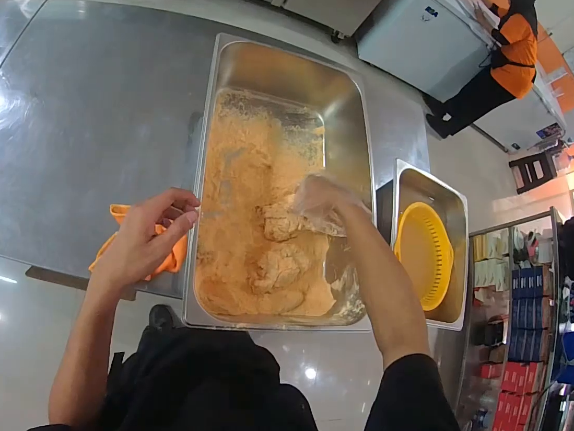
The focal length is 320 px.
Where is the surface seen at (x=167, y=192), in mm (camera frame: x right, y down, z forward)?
(-126, -25, 323)

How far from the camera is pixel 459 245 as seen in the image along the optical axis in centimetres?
70.0

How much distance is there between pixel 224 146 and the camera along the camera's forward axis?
637 millimetres

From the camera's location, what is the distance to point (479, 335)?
1.818m

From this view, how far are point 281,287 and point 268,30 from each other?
1.987 m

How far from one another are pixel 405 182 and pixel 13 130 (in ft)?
2.778

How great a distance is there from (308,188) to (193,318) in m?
0.294

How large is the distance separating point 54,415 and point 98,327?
5.72 inches

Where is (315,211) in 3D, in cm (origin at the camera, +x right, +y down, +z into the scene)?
(4.6, -0.8, 52.8)

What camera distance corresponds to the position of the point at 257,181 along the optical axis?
25.36 inches

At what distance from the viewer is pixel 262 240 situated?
2.025ft

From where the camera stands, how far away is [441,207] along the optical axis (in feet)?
2.484

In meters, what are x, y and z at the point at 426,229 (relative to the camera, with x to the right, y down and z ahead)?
(0.324, 0.028, 0.688)

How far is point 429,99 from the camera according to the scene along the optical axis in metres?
2.195

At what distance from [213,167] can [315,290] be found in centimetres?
32.0

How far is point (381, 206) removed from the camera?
66.4cm

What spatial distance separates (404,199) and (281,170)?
287 mm

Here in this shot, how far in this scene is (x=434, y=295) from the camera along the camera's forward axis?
66.8 cm
